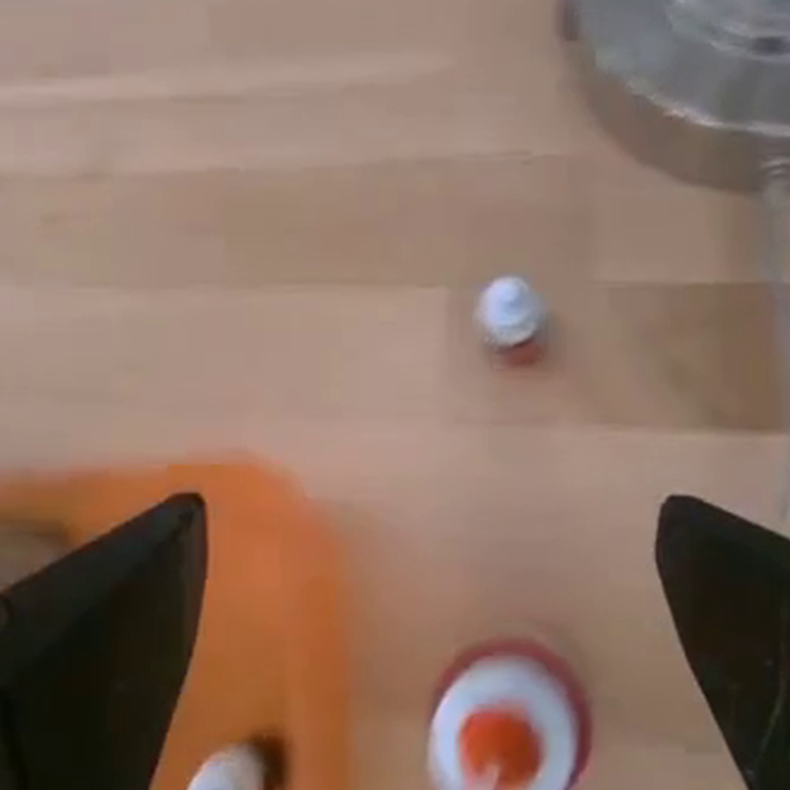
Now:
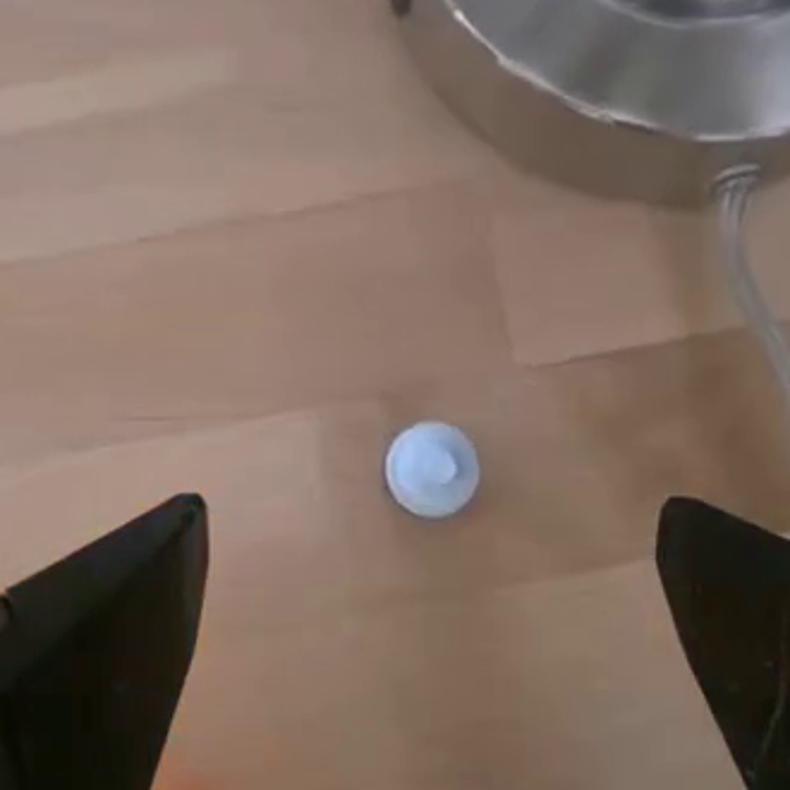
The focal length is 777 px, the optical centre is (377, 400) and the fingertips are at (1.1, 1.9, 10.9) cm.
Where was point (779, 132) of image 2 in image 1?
out of view
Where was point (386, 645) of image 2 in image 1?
[460, 453]
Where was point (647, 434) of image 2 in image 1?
[672, 345]
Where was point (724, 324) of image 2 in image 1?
[754, 278]
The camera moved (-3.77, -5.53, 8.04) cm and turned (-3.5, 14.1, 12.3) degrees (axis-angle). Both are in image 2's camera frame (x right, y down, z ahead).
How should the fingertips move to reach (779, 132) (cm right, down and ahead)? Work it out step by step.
Same point in image 1: out of view, so can't triangulate
Estimated depth ~ 16.2 cm
Right of the camera = (x - centre x) * depth / focal length = (779 - 377) * 16.2 / 777 = 8.4 cm
Down from the camera = (y - centre y) * depth / focal length = (132 - 400) * 16.2 / 777 = -5.6 cm
Offset = (right, down, depth) - fingertips = (8.4, -5.6, 16.2) - (1.1, 1.9, 10.9) = (7.3, -7.5, 5.3) cm
Between the fingers? no
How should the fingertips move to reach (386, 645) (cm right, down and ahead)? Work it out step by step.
Same point in image 1: (460, 453)
Lens distortion: small
Without the rotation = (460, 453) rotated by (3.5, -14.1, -12.3) degrees = (274, 407)
Disparity in y = 407 - 645 = -238 px
Pixels from centre = 407 - 400 = 7 px
Depth = (focal length * move down - pixels from centre * move ahead) / disparity = (777 * (-5.53) - 7 * 8.04) / (-238) = (-4296.81 - 56.28) / (-238) = -4353.09 / (-238) = 18.3 cm
Right of the camera = (x - centre x) * depth / focal length = (386 - 377) * 18.3 / 777 = 0.2 cm
Down from the camera = (y - centre y) * depth / focal length = (645 - 400) * 18.3 / 777 = 5.8 cm
Offset = (right, down, depth) - fingertips = (0.2, 5.8, 18.3) - (1.1, 1.9, 10.9) = (-0.9, 3.9, 7.4) cm
Between the fingers? no
